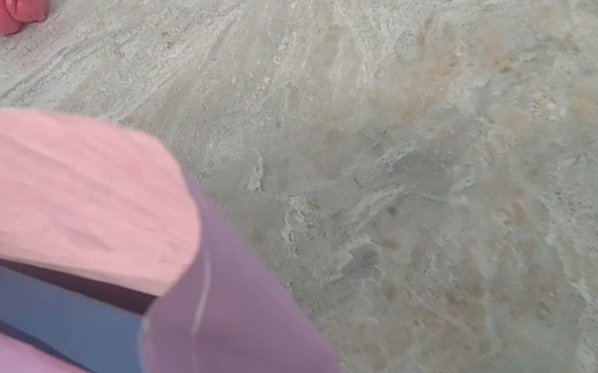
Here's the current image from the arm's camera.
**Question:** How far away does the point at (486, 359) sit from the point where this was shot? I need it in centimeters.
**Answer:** 21.8 centimeters

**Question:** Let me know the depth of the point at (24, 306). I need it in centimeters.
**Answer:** 12.3 centimeters

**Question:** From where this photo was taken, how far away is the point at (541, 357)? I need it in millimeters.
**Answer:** 214 millimeters

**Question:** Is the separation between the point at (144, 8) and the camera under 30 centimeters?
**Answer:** no

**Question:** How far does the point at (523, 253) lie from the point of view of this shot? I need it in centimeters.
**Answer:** 23.7 centimeters

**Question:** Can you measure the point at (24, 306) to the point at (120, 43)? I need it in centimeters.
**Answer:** 30.3 centimeters

